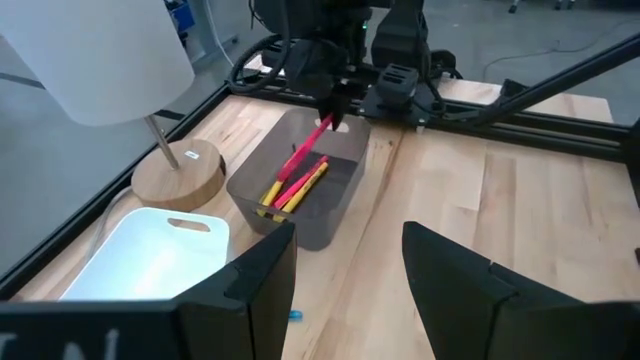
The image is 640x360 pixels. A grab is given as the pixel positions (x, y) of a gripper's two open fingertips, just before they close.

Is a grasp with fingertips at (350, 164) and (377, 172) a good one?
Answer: No

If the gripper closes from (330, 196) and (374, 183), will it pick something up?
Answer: No

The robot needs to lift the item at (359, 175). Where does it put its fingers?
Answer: [[327, 206], [355, 215]]

